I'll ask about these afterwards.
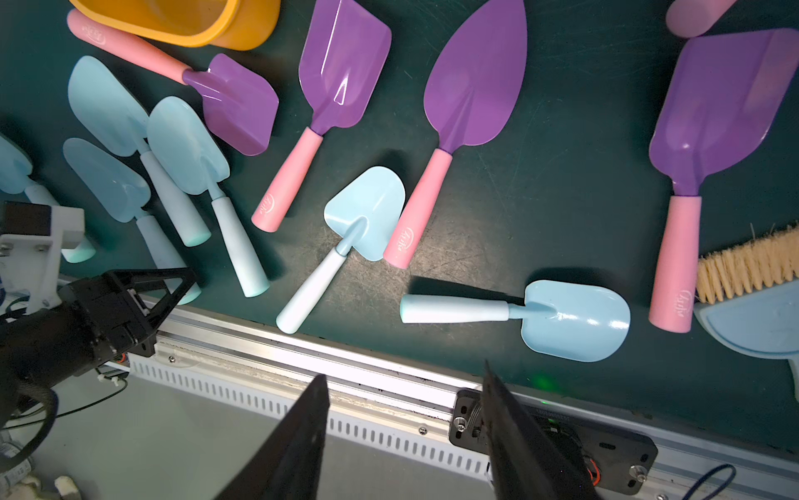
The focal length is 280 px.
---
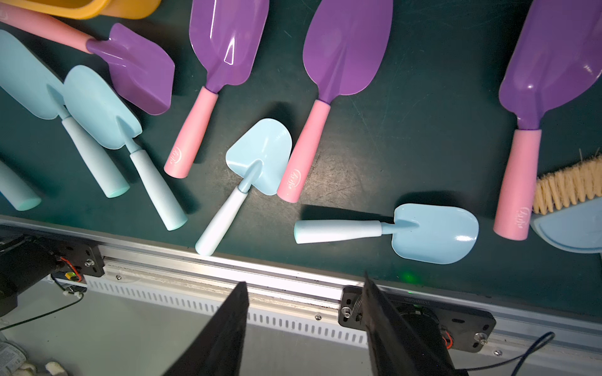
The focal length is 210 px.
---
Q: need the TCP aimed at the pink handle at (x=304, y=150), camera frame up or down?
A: Up
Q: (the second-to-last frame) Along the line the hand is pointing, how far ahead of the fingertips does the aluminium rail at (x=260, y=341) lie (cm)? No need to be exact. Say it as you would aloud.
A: Twenty centimetres
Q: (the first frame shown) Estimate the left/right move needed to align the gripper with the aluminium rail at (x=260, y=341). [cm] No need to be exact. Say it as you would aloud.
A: Eighteen centimetres left
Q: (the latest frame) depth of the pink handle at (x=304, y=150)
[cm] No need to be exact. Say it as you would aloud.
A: Twenty-two centimetres
